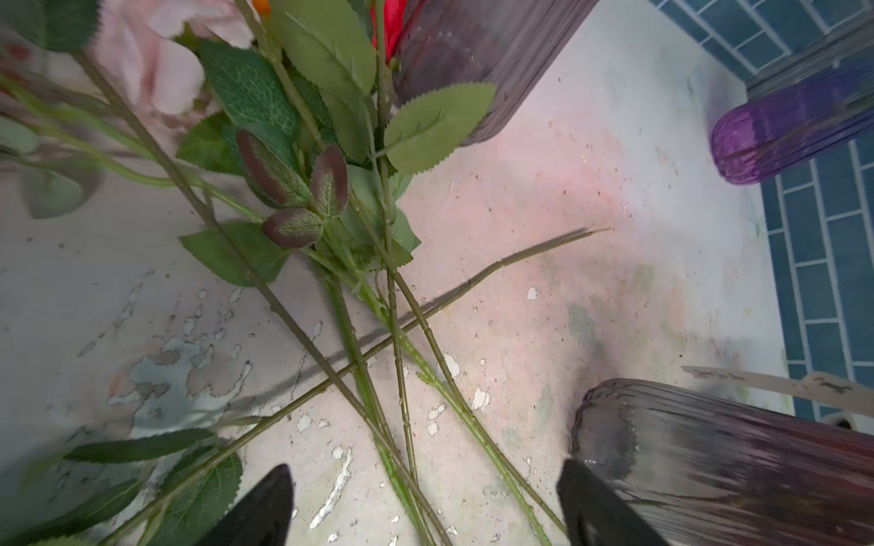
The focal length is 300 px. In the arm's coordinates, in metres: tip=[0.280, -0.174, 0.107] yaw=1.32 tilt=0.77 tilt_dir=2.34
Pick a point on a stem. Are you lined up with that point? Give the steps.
Stem: at (95, 74)
Spot straight below the gripper: (344, 417)
Gap right in the picture ≈ -0.117 m
Gap up in the picture ≈ 0.146 m
Picture right, in the arm's axes = (cos(yaw), sin(yaw)) = (cos(1.32), sin(1.32)) = (0.248, 0.969)
Picture up, in the arm's axes = (-sin(yaw), cos(yaw)) = (-0.969, 0.248)
Move = gap right * picture right + gap up * picture up = -0.117 * (0.248, 0.969) + 0.146 * (-0.969, 0.248) = (-0.170, -0.077) m
New position = tip + move = (0.280, -0.174) + (-0.170, -0.077) = (0.110, -0.251) m
Length of the move = sqrt((-0.170)^2 + (-0.077)^2) = 0.187 m
Lined up (within 0.02 m)? 0.187 >= 0.02, so no
